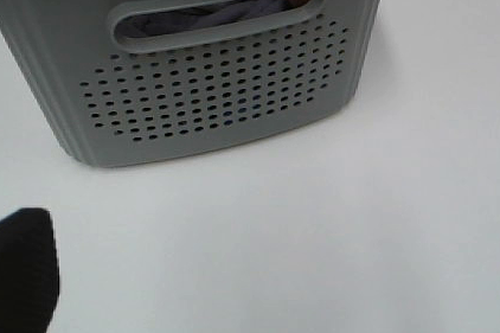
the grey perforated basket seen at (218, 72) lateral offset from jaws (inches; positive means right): -1.5
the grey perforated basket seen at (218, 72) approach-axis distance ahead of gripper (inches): 9.4
